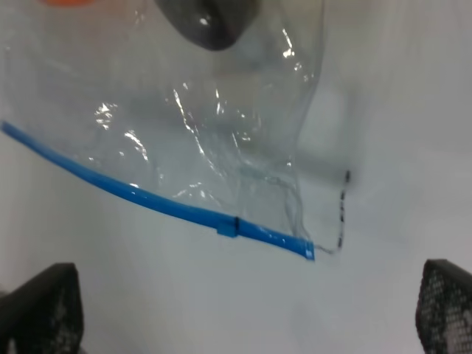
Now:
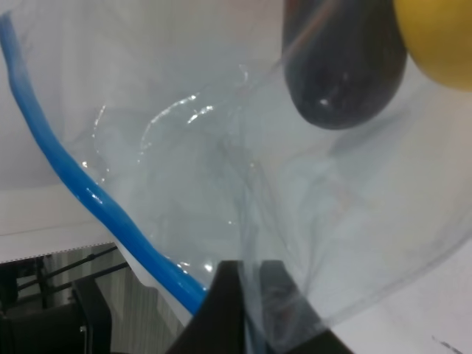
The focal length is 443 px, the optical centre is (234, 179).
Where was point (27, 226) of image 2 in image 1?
out of view
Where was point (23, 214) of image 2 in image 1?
out of view
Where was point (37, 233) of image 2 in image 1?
out of view
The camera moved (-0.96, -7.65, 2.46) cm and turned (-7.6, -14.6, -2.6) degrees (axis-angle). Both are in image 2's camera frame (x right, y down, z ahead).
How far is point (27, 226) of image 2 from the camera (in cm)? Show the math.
Same point in image 1: out of view, so can't triangulate
Estimated depth ≈ 134.5 cm
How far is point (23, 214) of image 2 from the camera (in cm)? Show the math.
Same point in image 1: out of view, so can't triangulate
Estimated depth ≈ 130.6 cm
